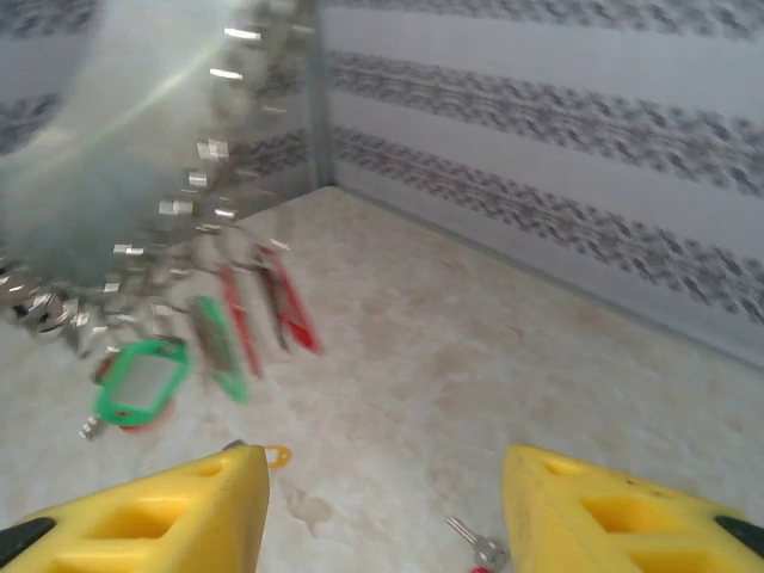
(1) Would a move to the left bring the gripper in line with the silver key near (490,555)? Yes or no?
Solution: no
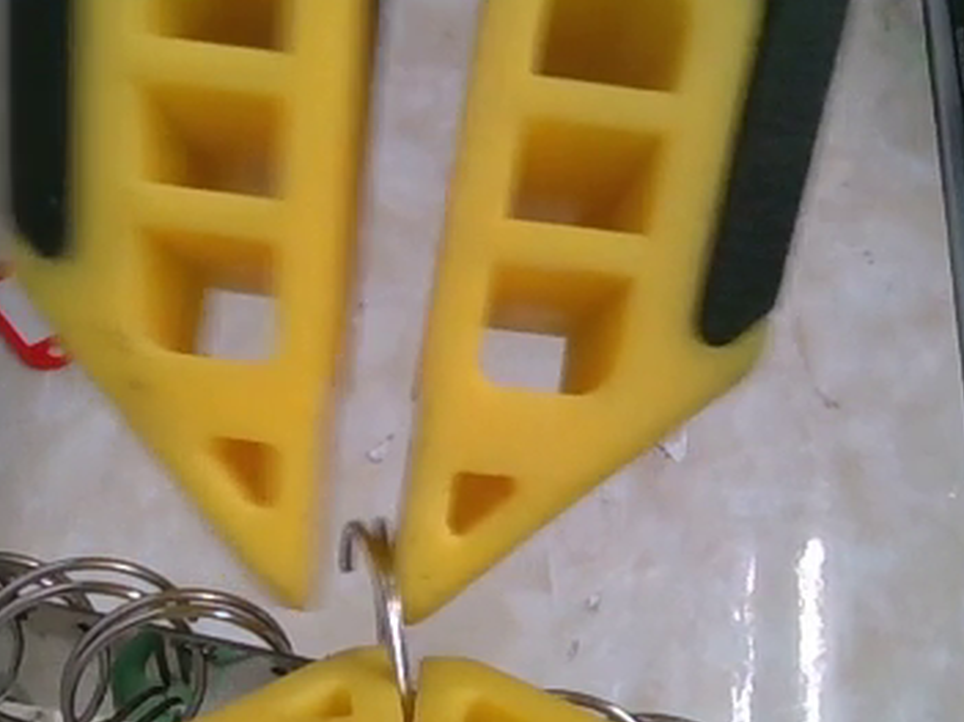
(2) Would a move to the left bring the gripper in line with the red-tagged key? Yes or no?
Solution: yes
